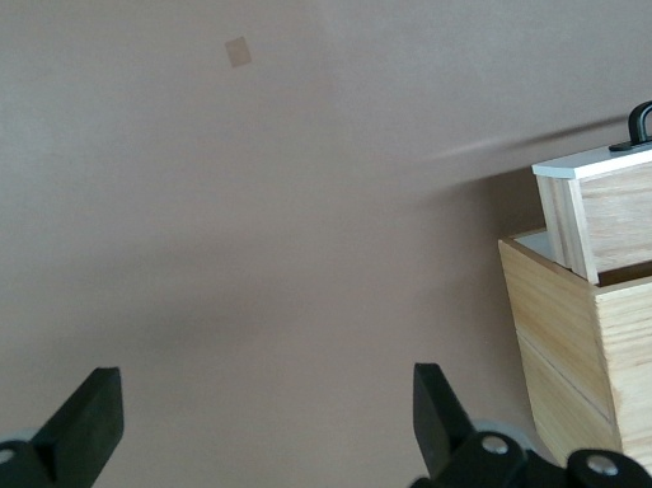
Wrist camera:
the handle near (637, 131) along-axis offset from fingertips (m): 0.254
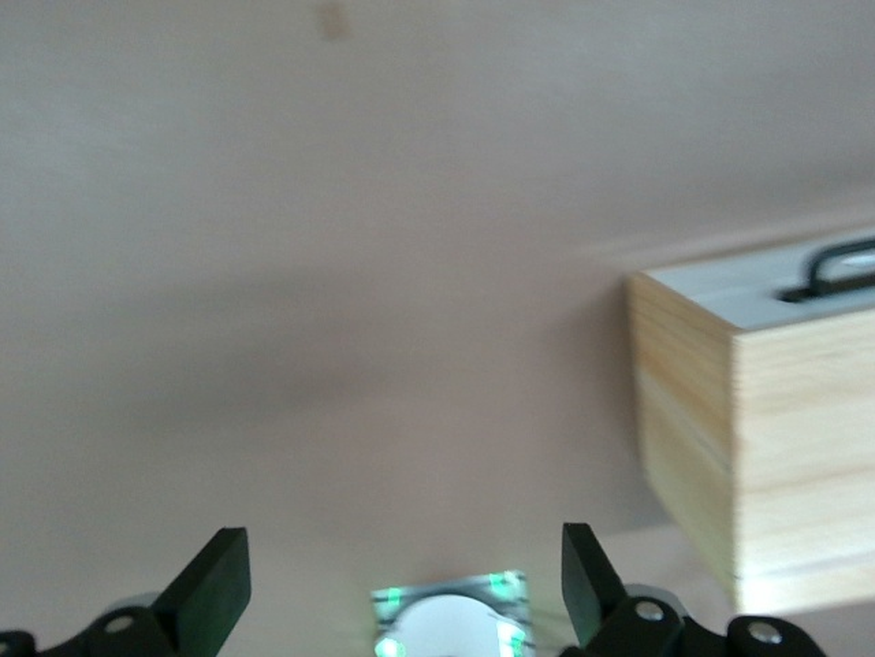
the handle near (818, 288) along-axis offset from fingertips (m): 0.231
